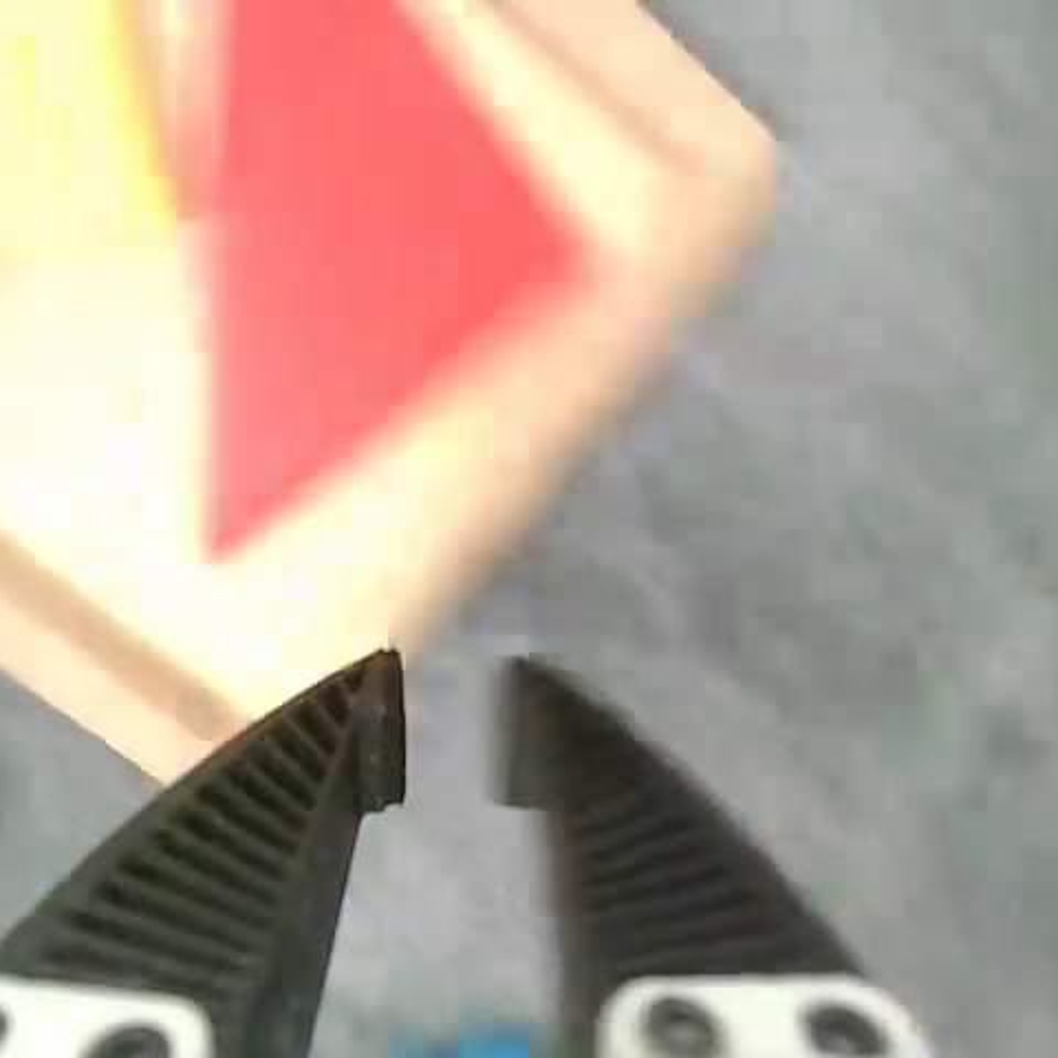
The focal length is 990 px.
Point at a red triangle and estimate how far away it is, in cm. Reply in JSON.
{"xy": [351, 245], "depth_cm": 13.6}
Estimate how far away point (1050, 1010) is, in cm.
17.0
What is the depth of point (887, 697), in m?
0.15
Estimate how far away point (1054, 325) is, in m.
0.14
